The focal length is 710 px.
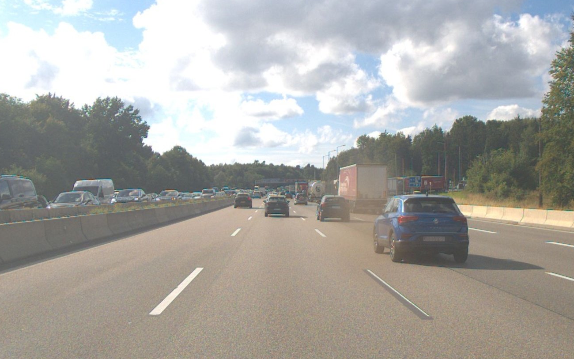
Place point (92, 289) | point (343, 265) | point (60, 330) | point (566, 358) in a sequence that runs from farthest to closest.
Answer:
1. point (343, 265)
2. point (92, 289)
3. point (60, 330)
4. point (566, 358)

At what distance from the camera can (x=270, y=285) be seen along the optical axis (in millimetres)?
12189

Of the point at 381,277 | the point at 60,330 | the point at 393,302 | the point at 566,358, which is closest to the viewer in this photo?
the point at 566,358

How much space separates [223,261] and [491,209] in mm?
34603

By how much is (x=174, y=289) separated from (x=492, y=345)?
5778 mm

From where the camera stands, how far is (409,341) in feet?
24.6

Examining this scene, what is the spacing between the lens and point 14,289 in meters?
11.4

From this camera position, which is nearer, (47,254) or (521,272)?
(521,272)

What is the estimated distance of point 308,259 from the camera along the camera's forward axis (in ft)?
55.8

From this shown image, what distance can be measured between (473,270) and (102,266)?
7800mm

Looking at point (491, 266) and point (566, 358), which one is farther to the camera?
point (491, 266)

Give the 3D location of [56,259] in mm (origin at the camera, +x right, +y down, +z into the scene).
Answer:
(-5372, 1782, 16604)

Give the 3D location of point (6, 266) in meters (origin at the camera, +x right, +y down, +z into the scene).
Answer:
(-5.89, 1.74, 14.93)

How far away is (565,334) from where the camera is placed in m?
7.99

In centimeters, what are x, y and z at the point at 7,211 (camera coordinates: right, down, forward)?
(-760, 82, 1935)

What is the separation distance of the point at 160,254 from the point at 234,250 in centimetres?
225

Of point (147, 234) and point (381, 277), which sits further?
point (147, 234)

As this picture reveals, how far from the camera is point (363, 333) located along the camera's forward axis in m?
7.93

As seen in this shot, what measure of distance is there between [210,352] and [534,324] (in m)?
4.10

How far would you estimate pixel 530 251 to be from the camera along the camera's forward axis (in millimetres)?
19892

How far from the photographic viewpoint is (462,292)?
11.3m

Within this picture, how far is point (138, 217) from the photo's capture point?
101ft

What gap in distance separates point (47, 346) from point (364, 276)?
25.4 ft
